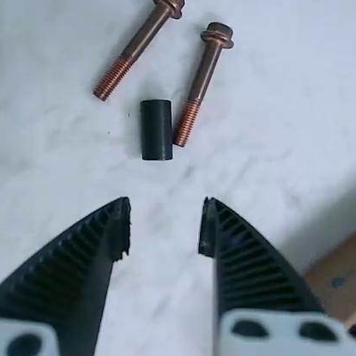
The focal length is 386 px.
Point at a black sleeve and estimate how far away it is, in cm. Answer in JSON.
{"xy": [157, 129], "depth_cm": 22.0}
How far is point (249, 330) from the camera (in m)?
0.07
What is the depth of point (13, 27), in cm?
21.7
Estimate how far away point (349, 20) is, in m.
0.26
